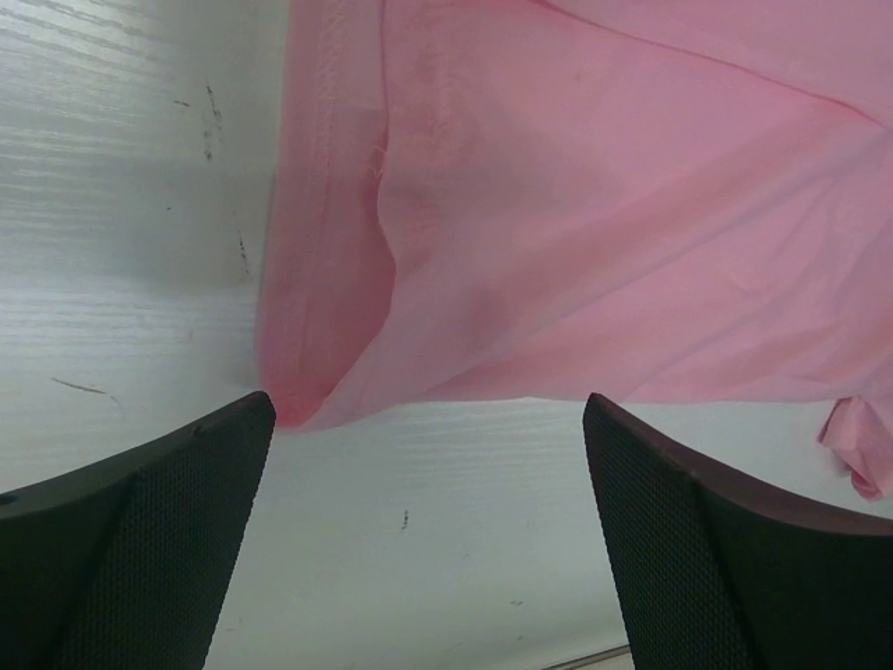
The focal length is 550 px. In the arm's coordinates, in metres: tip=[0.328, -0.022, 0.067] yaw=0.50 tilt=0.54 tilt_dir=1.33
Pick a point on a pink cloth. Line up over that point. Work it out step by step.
Pink cloth: at (560, 198)
Going straight down, the gripper lands at: (368, 313)
Error right in the picture ≈ 0.075 m
Error up in the picture ≈ 0.035 m
Picture right, in the arm's axes = (cos(yaw), sin(yaw)) = (cos(0.50), sin(0.50)) = (0.878, 0.479)
Picture up, in the arm's axes = (-sin(yaw), cos(yaw)) = (-0.479, 0.878)
Move = error right · picture right + error up · picture up = 0.075 · (0.878, 0.479) + 0.035 · (-0.479, 0.878) = (0.049, 0.067) m
Goal = tip + move = (0.328, -0.022) + (0.049, 0.067) = (0.377, 0.045) m
Distance to move = √(0.049² + 0.067²) = 0.083 m
Lined up before moving (within 0.02 m)? 0.083 ≥ 0.02, so no
